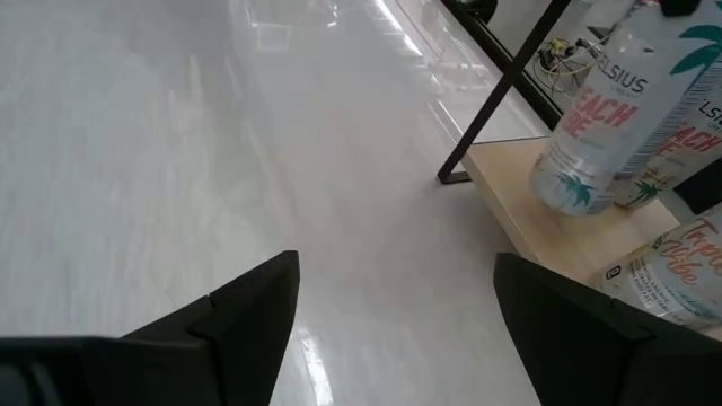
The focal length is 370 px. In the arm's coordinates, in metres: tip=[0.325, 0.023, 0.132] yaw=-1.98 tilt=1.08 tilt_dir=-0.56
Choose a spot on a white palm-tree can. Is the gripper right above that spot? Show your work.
White palm-tree can: at (656, 73)
Spot straight below the gripper: (317, 384)
Gap right in the picture: about 0.144 m
Gap up in the picture: about 0.123 m
Picture right, in the arm's axes = (cos(yaw), sin(yaw)) = (cos(-1.98), sin(-1.98)) = (-0.398, -0.917)
Picture up, in the arm's axes = (-sin(yaw), cos(yaw)) = (0.917, -0.398)
Move = gap right * picture right + gap up * picture up = 0.144 * (-0.398, -0.917) + 0.123 * (0.917, -0.398) = (0.055, -0.181) m
Goal = tip + move = (0.325, 0.023) + (0.055, -0.181) = (0.380, -0.158) m
Distance to move = sqrt(0.055^2 + (-0.181)^2) = 0.189 m
Lined up (within 0.02 m)? 0.189 >= 0.02, so no
